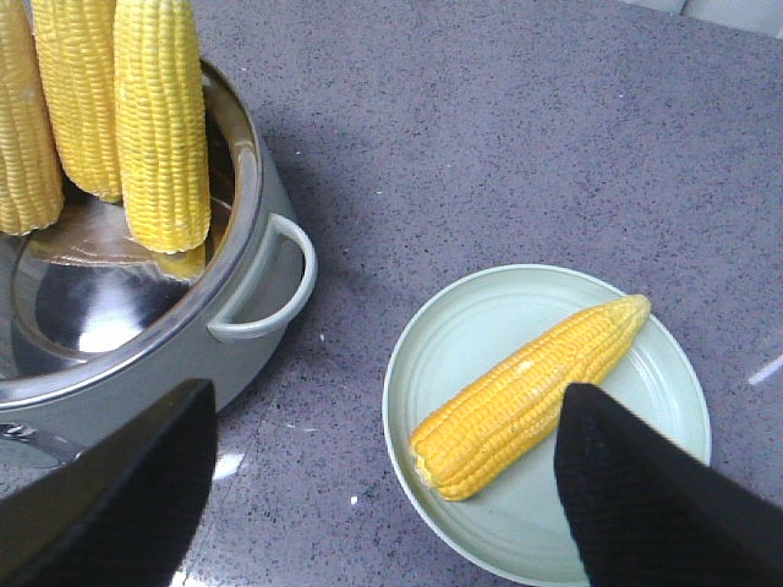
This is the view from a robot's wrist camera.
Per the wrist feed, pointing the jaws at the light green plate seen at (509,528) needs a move down.
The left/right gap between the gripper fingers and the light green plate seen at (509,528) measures 0.070 meters right.
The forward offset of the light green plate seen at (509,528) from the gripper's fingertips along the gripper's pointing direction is 0.179 meters.
